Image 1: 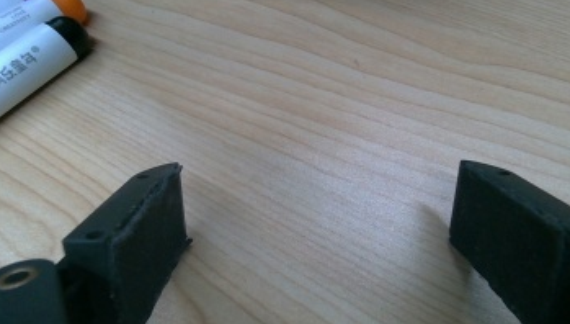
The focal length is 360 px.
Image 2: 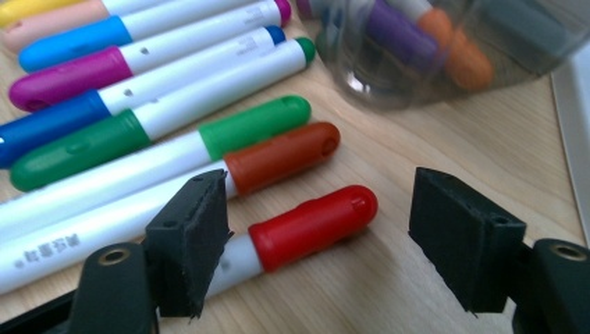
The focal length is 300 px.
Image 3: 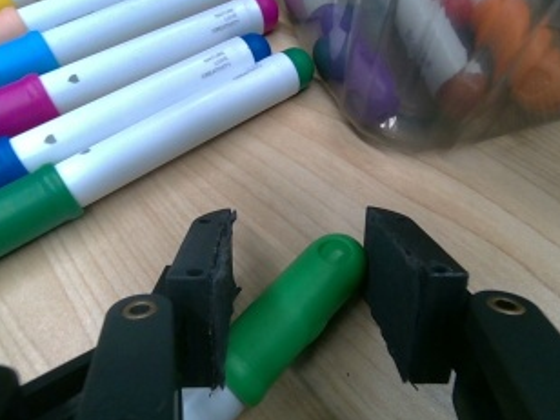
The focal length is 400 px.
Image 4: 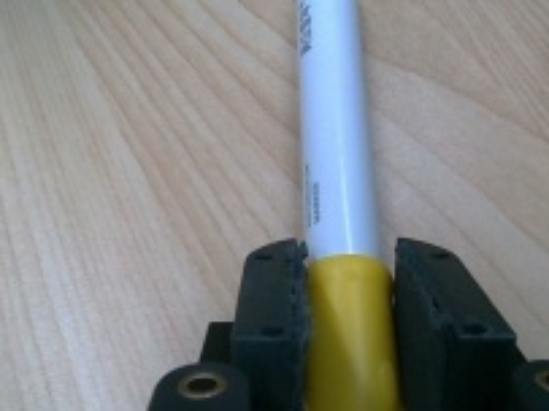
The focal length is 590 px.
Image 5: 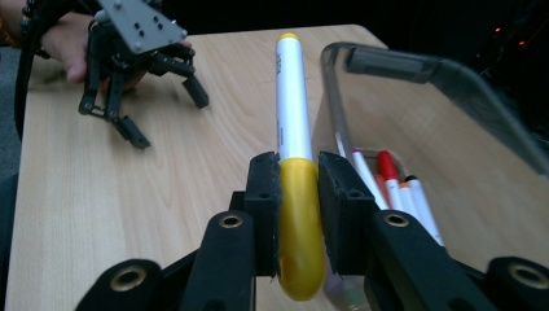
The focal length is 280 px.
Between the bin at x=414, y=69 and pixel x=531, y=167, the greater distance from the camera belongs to the bin at x=414, y=69.
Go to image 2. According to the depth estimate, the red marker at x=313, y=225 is 102 millimeters from the camera.
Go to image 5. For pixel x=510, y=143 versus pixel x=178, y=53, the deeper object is pixel x=178, y=53.
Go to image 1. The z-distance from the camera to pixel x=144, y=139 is 118 millimeters.
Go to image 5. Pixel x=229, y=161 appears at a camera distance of 323 millimeters.
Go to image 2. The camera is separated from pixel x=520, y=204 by 126 millimeters.
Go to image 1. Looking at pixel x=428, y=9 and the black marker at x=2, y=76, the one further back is pixel x=428, y=9.
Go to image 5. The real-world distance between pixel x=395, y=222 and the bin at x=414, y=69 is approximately 273 millimeters.
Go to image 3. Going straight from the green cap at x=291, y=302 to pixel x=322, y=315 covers 9 millimeters.
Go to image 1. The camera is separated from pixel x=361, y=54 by 136 millimeters.
